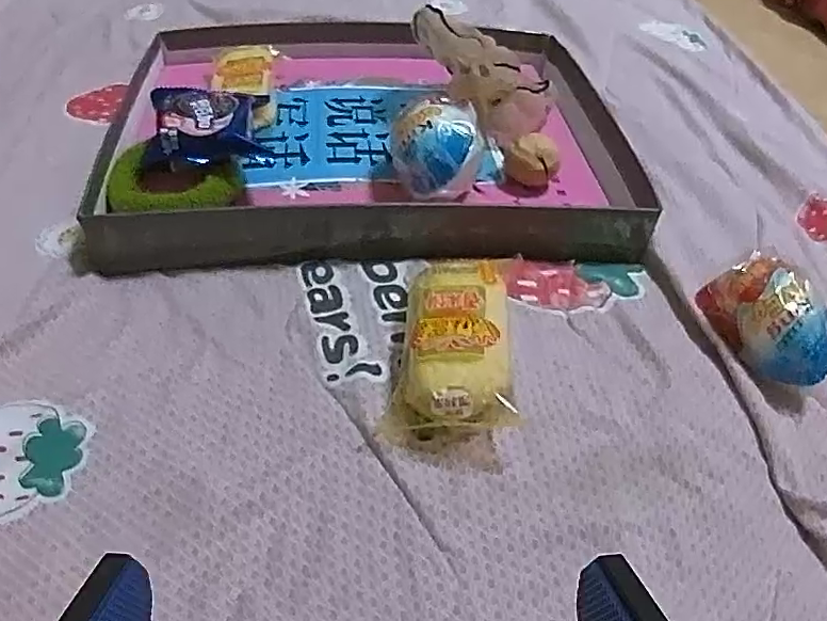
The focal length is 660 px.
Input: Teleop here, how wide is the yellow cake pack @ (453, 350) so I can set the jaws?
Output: That'd be about 41 mm.
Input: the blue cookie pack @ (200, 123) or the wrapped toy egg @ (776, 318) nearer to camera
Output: Pretty sure it's the wrapped toy egg.
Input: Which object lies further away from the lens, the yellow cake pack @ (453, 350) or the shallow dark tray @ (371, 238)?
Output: The shallow dark tray is the more distant one.
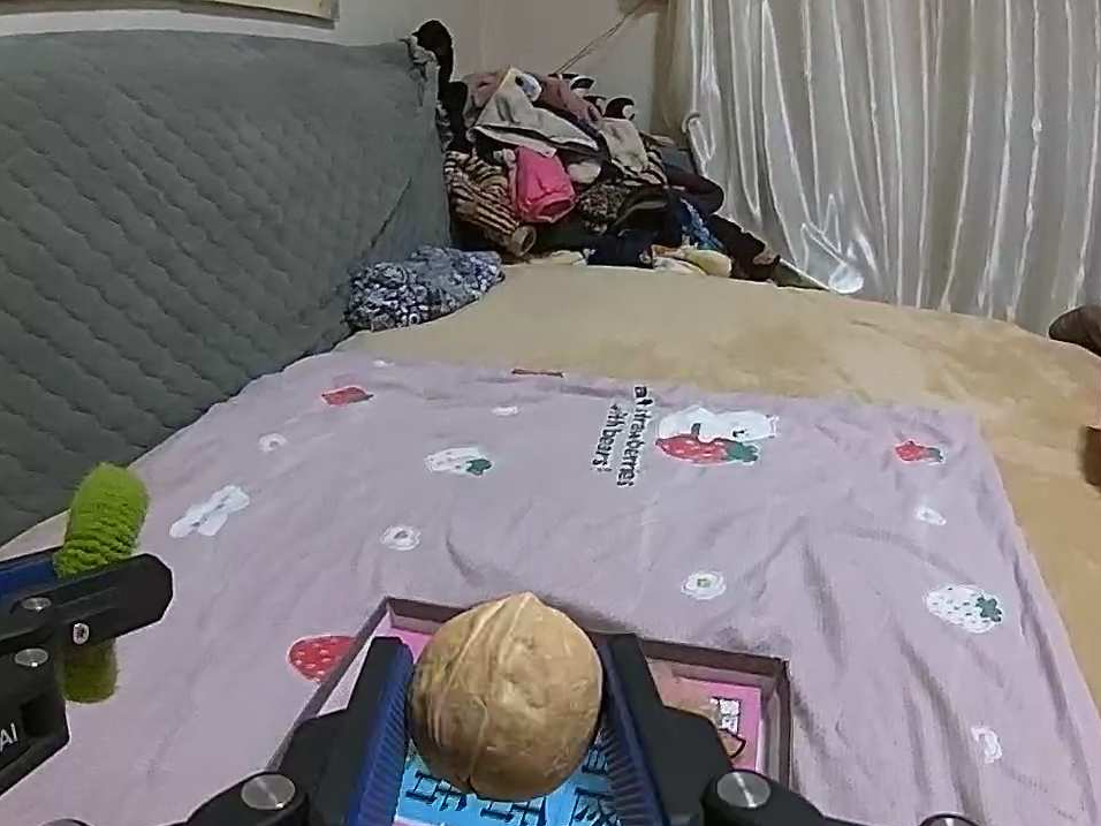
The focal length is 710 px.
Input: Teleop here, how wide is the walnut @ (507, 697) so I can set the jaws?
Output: That'd be about 30 mm.
